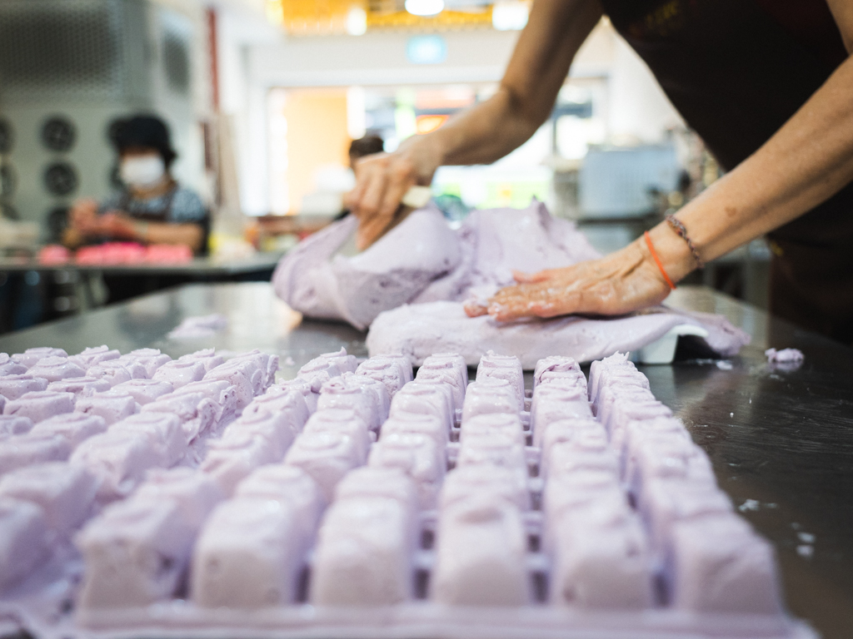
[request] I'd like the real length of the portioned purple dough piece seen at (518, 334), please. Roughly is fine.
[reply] 305mm
